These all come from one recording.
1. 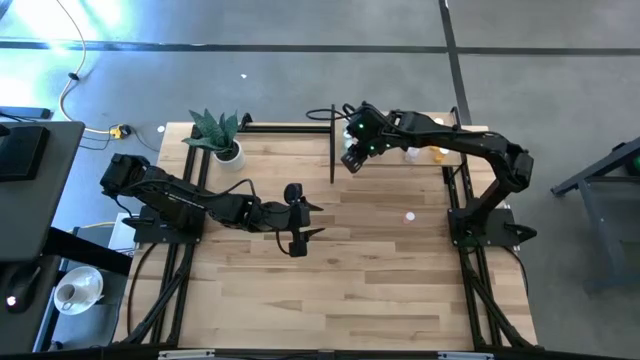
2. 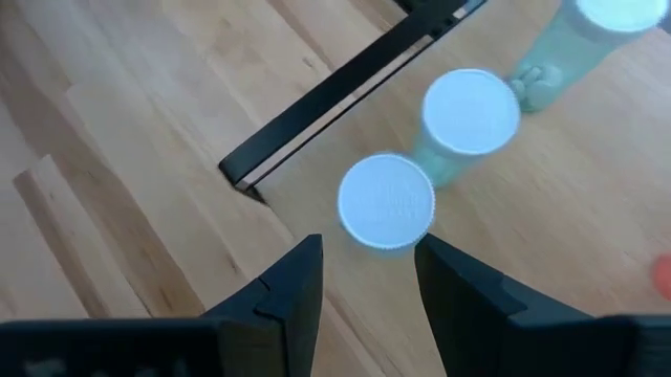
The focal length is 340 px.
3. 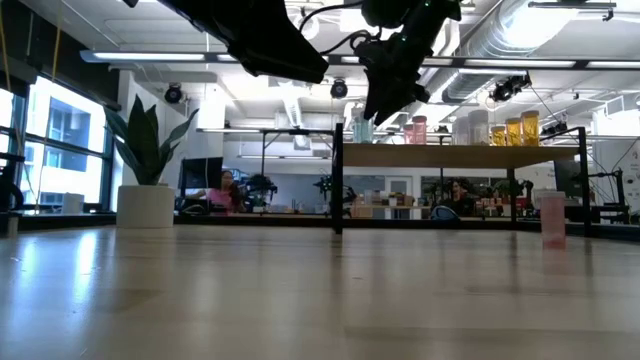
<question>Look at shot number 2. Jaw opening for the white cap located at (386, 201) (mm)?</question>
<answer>25 mm</answer>
